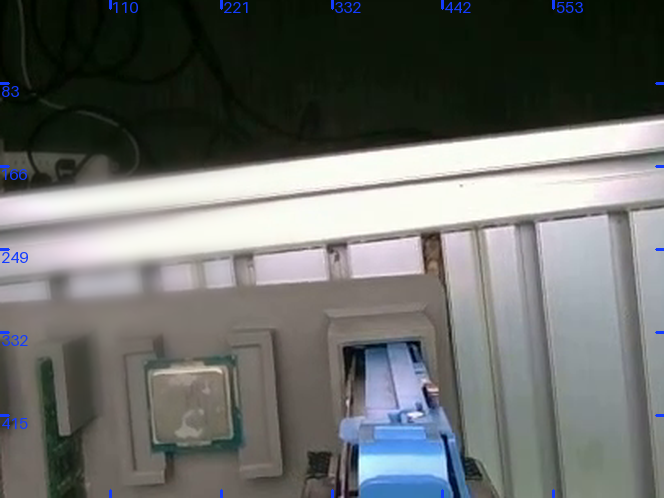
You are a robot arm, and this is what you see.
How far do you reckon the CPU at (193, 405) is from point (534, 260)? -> 6.0 in
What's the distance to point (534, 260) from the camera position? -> 10.6 in
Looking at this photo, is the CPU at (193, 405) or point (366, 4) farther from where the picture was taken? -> point (366, 4)
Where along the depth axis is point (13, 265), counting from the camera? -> 11.0 in
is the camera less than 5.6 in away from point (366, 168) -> no
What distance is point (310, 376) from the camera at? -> 10.5 in
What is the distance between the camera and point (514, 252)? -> 10.6 in
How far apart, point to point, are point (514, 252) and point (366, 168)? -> 2.8 in
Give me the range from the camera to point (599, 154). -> 10.4 in
